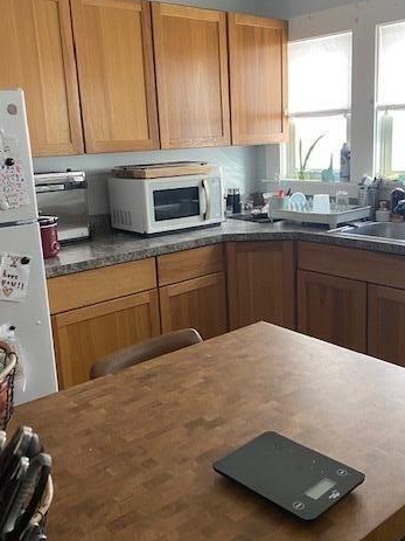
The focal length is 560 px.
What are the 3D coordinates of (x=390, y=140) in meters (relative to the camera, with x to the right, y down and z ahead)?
(1.05, -0.72, 3.11)

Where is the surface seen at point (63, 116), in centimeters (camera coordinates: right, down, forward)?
(-65, -72, 266)

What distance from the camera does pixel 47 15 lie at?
100 inches

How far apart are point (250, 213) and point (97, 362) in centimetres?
221

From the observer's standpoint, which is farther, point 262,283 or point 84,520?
point 262,283

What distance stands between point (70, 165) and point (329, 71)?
161cm

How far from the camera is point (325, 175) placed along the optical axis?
345 cm

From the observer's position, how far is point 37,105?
2566 millimetres

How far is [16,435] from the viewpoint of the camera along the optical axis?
1.72 ft

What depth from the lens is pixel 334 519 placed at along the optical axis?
0.77 metres

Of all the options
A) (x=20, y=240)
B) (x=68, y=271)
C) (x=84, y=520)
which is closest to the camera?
(x=84, y=520)

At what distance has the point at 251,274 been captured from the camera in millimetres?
3002

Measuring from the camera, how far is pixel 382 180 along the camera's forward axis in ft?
10.2

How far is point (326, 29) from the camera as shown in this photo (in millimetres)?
3254

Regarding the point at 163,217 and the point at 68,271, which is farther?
the point at 163,217

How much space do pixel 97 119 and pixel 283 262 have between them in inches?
46.5

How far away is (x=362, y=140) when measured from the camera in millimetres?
3184

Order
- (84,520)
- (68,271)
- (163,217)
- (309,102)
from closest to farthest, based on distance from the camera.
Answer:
(84,520) < (68,271) < (163,217) < (309,102)

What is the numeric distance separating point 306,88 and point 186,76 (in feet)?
2.83

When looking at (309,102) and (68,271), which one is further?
(309,102)

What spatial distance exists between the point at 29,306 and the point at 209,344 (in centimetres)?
93

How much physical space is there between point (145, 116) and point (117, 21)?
0.46 meters

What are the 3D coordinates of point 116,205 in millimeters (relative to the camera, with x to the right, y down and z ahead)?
(-471, -357, 3085)
